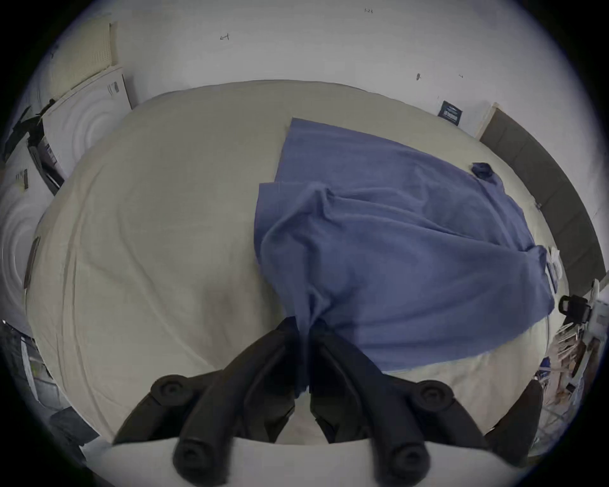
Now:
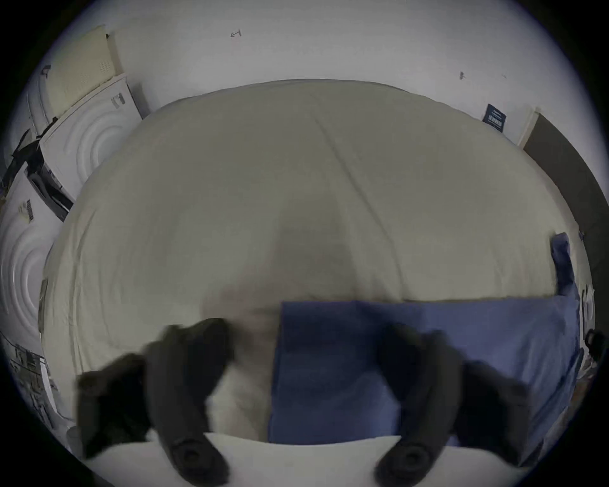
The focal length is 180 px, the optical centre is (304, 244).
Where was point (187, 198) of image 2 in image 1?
[198, 141]
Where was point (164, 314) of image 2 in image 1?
[181, 188]
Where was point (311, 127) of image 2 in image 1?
[279, 110]
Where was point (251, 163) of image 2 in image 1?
[240, 125]
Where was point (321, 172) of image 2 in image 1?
[282, 128]
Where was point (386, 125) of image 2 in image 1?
[333, 109]
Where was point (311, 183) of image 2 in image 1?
[275, 133]
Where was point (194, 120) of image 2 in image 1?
[191, 106]
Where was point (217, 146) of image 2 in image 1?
[215, 119]
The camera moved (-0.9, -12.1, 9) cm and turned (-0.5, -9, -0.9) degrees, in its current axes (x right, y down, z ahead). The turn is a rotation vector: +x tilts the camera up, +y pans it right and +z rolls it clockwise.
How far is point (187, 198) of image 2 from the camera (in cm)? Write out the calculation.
In image 1: (198, 141)
Lens distortion: too large to triangulate
Depth by eye ≈ 15.6 cm
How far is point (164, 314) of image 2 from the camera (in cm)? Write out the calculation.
In image 1: (181, 188)
Lens distortion: too large to triangulate
Depth by eye ≈ 10.0 cm
